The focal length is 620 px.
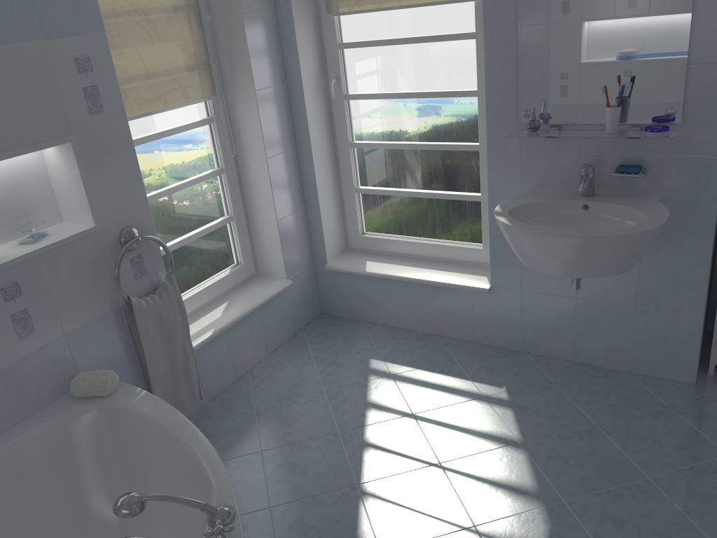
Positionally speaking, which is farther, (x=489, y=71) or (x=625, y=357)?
(x=625, y=357)

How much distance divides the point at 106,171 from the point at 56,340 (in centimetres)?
65

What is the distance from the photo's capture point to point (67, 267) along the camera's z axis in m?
2.26

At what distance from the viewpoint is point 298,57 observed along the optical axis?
3083mm

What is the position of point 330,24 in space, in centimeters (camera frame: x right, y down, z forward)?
(-14, -123, 314)

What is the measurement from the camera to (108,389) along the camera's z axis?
2.25m

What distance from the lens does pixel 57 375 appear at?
2274mm

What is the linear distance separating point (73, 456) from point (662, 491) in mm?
2069

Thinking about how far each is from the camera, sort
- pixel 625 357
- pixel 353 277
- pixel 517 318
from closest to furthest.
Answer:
1. pixel 625 357
2. pixel 517 318
3. pixel 353 277

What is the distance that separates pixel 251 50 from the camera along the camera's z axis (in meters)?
2.93

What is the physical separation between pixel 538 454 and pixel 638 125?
1.33 meters

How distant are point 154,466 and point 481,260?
6.12ft

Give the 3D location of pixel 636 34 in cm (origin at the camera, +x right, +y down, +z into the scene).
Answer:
(102, -86, 228)

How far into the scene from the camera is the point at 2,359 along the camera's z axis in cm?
209

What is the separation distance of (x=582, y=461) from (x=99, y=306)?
75.8 inches

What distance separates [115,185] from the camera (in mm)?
2387

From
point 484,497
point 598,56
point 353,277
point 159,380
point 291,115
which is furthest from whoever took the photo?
point 353,277

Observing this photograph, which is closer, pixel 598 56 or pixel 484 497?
pixel 484 497

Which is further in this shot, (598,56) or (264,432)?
(264,432)

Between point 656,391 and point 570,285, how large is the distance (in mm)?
572

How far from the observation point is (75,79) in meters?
2.20

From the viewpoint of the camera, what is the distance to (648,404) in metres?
2.60

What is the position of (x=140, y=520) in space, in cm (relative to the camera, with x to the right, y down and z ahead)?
(-77, 88, 218)
